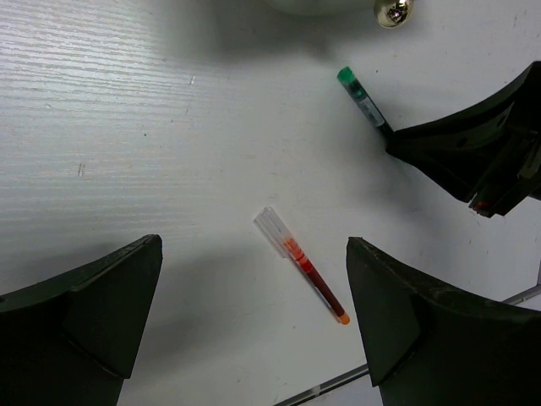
From the camera, how far is the spot at pixel (68, 378) (mm)? Roughly is fine.
81 millimetres
which one is more distant the spot at pixel (399, 113) or the spot at pixel (204, 71)
the spot at pixel (399, 113)
Which one is less deep in the scene, the spot at pixel (62, 183) or the spot at pixel (354, 368)?
the spot at pixel (62, 183)
